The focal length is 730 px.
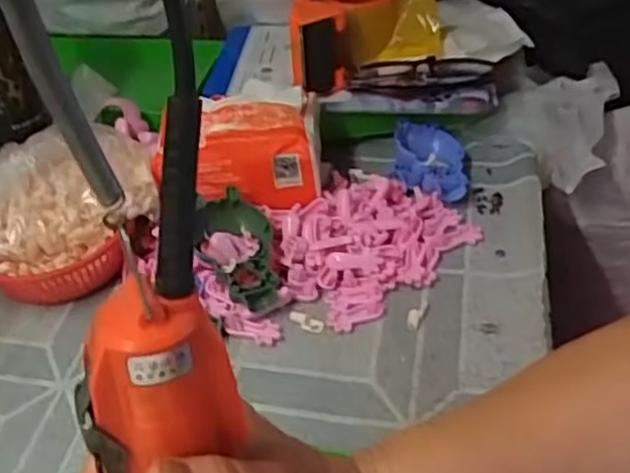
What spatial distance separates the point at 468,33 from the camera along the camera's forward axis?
65.7 centimetres

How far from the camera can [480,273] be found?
540mm

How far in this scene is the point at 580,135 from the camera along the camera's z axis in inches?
25.35

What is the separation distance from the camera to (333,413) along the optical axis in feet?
1.50

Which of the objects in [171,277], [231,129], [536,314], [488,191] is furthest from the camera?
[488,191]

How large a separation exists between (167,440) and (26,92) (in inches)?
18.31

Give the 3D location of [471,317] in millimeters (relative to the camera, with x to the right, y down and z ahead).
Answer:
(108, 56, 508)

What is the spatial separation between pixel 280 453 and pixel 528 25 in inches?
20.94

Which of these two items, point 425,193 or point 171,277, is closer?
point 171,277

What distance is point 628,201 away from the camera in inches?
26.93

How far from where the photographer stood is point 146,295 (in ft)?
0.69

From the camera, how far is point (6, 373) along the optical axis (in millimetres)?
502

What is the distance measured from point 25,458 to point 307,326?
201 millimetres

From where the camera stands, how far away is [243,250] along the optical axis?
0.55 meters

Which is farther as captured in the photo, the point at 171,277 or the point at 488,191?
the point at 488,191

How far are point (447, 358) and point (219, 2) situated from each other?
1.493ft

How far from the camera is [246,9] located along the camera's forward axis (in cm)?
73.6

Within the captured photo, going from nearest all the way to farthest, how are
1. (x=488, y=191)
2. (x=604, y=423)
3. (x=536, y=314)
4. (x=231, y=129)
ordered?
(x=604, y=423) → (x=536, y=314) → (x=231, y=129) → (x=488, y=191)

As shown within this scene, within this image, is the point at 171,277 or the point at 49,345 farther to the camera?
the point at 49,345

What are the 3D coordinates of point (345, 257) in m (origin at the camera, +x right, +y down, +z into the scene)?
(0.022, 0.015, 0.533)

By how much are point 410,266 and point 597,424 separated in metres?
0.23

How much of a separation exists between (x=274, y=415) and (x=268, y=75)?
33.9cm

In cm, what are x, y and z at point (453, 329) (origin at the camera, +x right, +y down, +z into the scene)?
(9.4, 6.4, 50.1)
